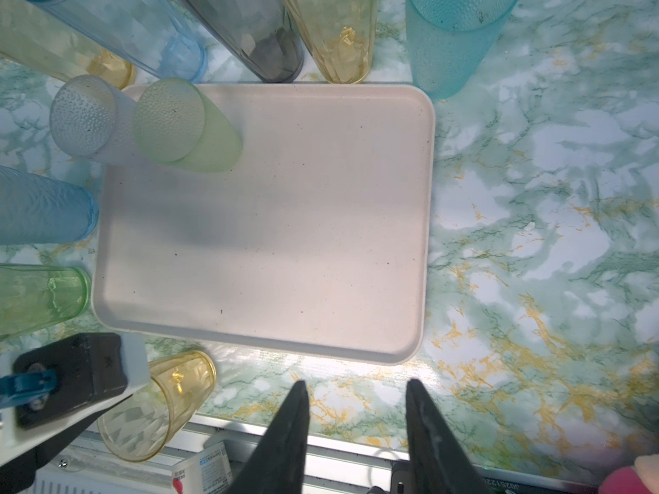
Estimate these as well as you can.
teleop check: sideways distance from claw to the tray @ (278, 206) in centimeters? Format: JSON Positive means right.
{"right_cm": -8.2}

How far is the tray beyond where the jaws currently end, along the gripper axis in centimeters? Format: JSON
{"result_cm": 23.7}

